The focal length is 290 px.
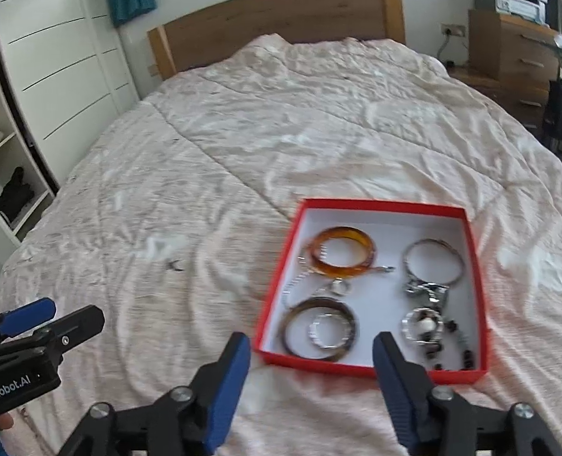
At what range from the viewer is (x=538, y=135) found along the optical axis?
1208mm

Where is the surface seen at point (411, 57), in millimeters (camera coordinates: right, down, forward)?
(526, -754, 1000)

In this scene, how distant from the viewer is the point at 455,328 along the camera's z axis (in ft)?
0.749

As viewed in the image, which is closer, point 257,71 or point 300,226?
point 300,226

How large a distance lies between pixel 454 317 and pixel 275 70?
115.3cm

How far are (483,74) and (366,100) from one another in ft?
4.053

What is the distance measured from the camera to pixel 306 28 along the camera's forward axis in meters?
1.425

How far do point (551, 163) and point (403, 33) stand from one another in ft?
4.742

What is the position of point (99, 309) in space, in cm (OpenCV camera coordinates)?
(-11.8, 4.8, 15.4)

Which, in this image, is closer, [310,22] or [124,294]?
[124,294]

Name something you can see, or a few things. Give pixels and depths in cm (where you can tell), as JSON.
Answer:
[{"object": "small silver ring", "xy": [329, 332]}, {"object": "beaded bracelet", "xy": [430, 328]}, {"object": "red box", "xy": [473, 270], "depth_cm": 24.8}, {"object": "pale quilted bedspread", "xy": [316, 133], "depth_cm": 59.3}, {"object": "fine silver chain", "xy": [293, 281]}, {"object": "wooden headboard", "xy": [277, 22], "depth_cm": 142.2}]

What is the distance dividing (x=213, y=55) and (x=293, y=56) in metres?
0.704

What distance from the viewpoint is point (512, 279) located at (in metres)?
0.239

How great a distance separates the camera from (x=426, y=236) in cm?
32.3

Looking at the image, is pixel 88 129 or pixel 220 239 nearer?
pixel 220 239

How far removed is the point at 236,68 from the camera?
121.8 cm

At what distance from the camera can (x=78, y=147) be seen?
1.252 meters

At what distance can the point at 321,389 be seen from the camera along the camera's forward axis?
213 millimetres
